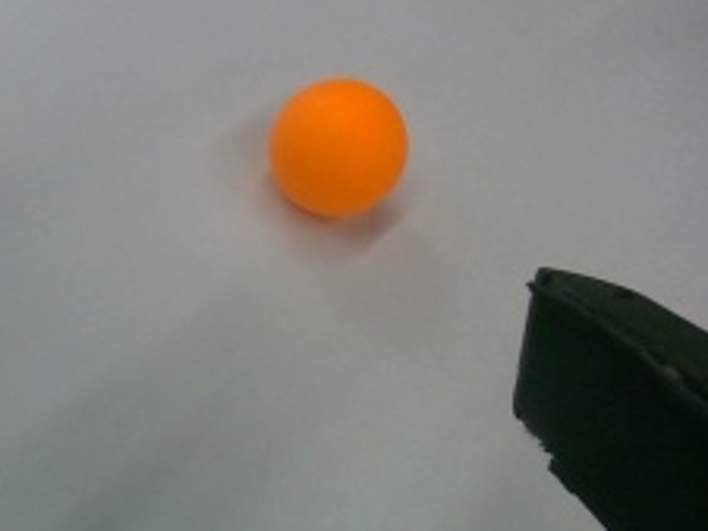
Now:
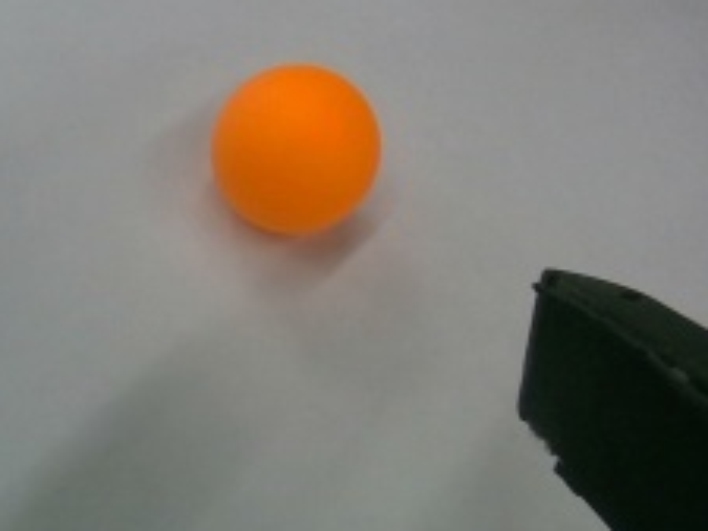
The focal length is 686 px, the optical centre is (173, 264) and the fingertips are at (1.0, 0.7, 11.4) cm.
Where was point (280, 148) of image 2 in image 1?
[328, 144]
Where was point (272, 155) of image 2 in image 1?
[321, 150]
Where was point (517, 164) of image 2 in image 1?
[525, 169]
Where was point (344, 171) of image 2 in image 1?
[380, 163]
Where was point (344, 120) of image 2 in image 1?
[379, 125]
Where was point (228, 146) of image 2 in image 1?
[283, 144]
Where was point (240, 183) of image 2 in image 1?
[294, 173]
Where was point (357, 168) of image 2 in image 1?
[390, 161]
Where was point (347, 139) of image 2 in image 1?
[381, 140]
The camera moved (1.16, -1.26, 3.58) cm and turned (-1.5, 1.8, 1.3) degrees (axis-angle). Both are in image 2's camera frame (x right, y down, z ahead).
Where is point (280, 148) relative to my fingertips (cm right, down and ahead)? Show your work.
Match in image 1: (328, 144)
Lens distortion: small
Without the rotation = (328, 144) rotated by (1.5, -1.8, -1.3) degrees = (303, 123)
Shift in y = 123 − 148 = -25 px
Pixels from centre = 123 − 264 = -141 px
Depth = (focal length × move down − pixels from centre × move ahead) ÷ shift = (686 × (-1.26) − (-141) × 3.58) ÷ (-25) = (-864.36 − (-504.78)) ÷ (-25) = -359.58 ÷ (-25) = 14.4 cm
Right of the camera = (x − centre x) × depth ÷ focal length = (280 − 173) × 14.4 ÷ 686 = 2.2 cm
Down from the camera = (y − centre y) × depth ÷ focal length = (148 − 264) × 14.4 ÷ 686 = -2.4 cm
From the fingertips = (right, down, depth) − fingertips = (2.2, -2.4, 14.4) − (1.0, 0.7, 11.4) = (1.2, -3.1, 3.0) cm
Would closing now pinch that exact spot? no
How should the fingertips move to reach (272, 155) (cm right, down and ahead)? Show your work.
Match in image 1: (321, 150)
Lens distortion: small
Without the rotation = (321, 150) rotated by (1.5, -1.8, -1.3) degrees = (296, 129)
Shift in y = 129 − 155 = -26 px
Pixels from centre = 129 − 264 = -135 px
Depth = (focal length × move down − pixels from centre × move ahead) ÷ shift = (686 × (-1.26) − (-135) × 3.58) ÷ (-26) = (-864.36 − (-483.3)) ÷ (-26) = -381.06 ÷ (-26) = 14.7 cm
Right of the camera = (x − centre x) × depth ÷ focal length = (272 − 173) × 14.7 ÷ 686 = 2.1 cm
Down from the camera = (y − centre y) × depth ÷ focal length = (155 − 264) × 14.7 ÷ 686 = -2.3 cm
From the fingertips = (right, down, depth) − fingertips = (2.1, -2.3, 14.7) − (1.0, 0.7, 11.4) = (1.1, -3.0, 3.3) cm
Would closing now pinch that exact spot? no
